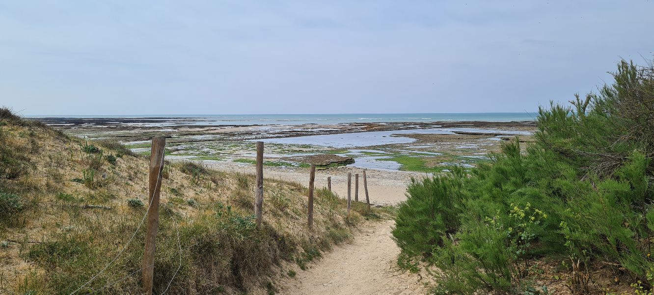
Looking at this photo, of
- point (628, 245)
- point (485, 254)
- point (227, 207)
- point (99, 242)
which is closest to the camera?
point (628, 245)

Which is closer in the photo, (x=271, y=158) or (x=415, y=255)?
(x=415, y=255)

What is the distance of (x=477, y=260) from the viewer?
4.70 m

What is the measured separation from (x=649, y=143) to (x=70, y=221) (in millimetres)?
9153

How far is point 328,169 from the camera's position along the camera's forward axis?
30.7m

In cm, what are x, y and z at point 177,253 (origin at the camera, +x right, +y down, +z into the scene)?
(-253, 179, 593)

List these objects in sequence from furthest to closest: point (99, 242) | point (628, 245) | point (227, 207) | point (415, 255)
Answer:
point (227, 207) > point (415, 255) > point (99, 242) > point (628, 245)

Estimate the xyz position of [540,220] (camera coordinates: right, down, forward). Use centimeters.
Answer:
(301, 103, 492)

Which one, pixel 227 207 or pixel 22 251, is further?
pixel 227 207

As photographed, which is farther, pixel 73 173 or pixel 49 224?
pixel 73 173

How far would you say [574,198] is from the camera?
4367mm

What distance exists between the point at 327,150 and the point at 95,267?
3802 centimetres

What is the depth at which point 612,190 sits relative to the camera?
3932mm

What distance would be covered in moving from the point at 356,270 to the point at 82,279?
6.65m

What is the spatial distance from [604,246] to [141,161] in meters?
13.0

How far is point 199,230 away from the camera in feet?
21.9

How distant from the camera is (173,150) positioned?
40094 millimetres

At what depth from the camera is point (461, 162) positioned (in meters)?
31.0

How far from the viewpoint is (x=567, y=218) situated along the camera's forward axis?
14.3ft

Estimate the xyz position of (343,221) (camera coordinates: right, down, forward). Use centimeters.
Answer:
(67, 303, 1434)

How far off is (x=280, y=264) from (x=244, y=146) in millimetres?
37843

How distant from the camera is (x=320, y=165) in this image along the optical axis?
105ft

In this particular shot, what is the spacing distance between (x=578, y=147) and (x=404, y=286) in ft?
13.9
